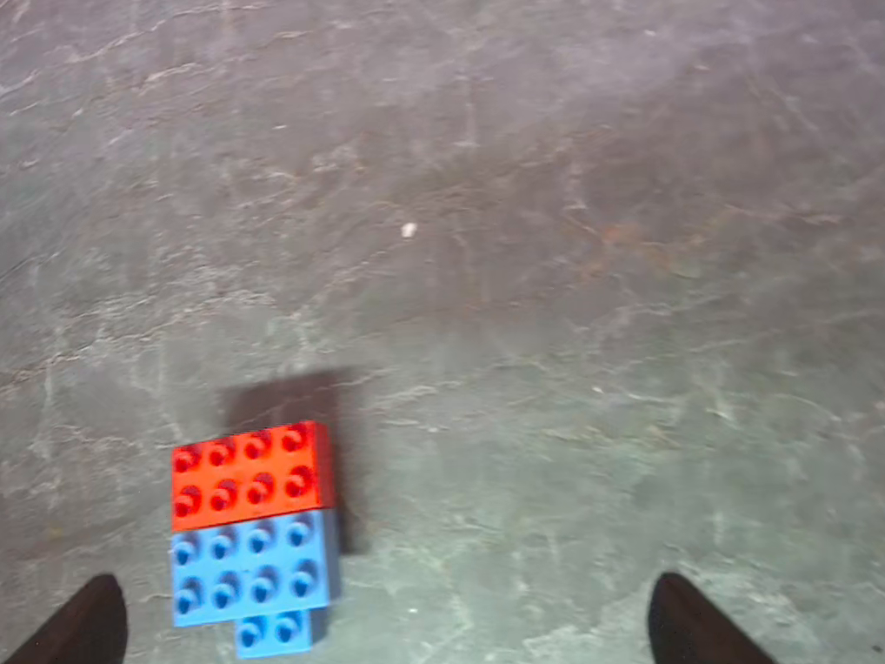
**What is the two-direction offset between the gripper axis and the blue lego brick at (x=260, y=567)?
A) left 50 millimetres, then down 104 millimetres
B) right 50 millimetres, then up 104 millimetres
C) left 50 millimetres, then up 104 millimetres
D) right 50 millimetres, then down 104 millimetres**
A

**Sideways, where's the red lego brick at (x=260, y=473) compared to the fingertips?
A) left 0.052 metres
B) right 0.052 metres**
A

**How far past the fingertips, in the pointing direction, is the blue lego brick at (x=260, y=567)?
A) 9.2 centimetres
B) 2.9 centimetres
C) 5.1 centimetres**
A

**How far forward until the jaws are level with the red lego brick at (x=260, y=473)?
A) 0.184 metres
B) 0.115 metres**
B

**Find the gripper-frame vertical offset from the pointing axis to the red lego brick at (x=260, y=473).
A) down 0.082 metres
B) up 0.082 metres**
A

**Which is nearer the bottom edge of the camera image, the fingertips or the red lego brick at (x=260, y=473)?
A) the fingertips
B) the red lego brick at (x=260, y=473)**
A

